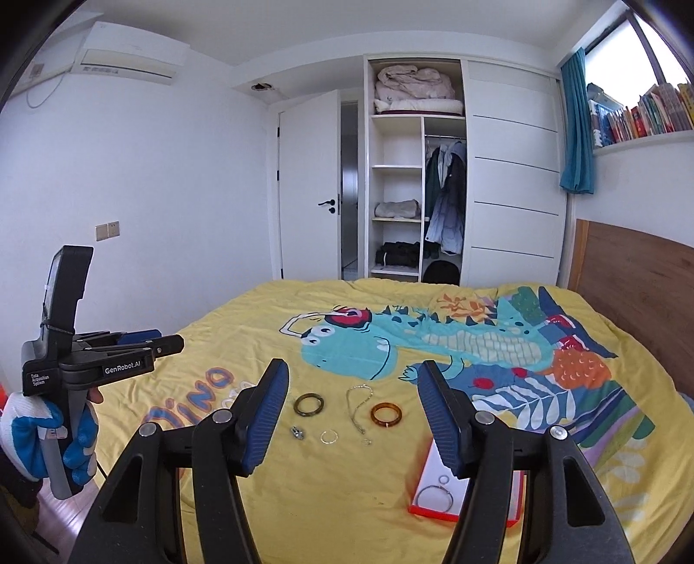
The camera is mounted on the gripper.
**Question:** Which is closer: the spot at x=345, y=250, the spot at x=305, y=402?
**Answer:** The spot at x=305, y=402 is nearer.

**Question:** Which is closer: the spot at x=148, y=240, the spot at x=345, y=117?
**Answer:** The spot at x=148, y=240 is nearer.

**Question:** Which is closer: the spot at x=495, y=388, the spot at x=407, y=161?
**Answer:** The spot at x=495, y=388 is nearer.

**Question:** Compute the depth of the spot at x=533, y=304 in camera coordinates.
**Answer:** Roughly 1.02 m from the viewpoint.

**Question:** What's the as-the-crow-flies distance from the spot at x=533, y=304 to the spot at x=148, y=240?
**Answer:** Just about 2.23 m.

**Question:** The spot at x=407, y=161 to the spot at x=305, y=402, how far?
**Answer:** I get 2.02 m.

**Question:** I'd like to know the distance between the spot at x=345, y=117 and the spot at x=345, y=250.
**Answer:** ~1.25 m

